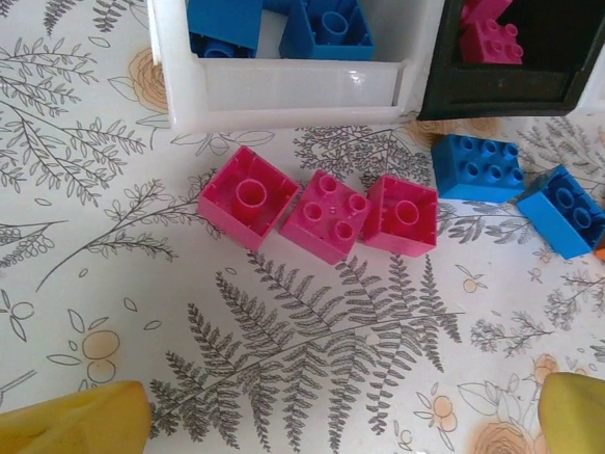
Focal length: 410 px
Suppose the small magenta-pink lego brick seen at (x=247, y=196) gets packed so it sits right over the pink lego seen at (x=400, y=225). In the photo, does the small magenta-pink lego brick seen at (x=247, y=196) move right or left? Right.
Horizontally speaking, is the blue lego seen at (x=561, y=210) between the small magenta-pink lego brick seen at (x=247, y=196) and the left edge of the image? No.
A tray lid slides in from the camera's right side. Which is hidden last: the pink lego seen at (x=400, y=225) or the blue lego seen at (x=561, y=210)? The pink lego.
